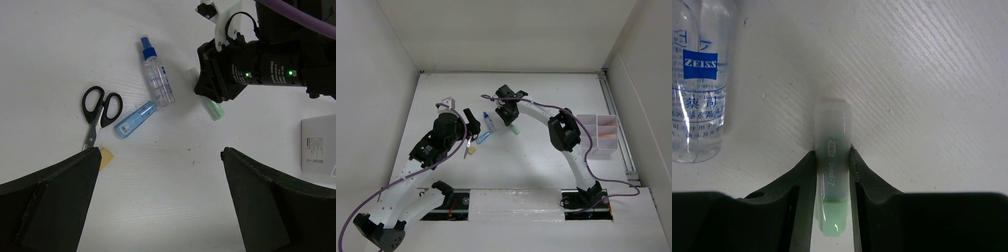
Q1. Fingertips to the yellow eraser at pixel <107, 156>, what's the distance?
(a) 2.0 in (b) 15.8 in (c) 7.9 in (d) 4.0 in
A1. c

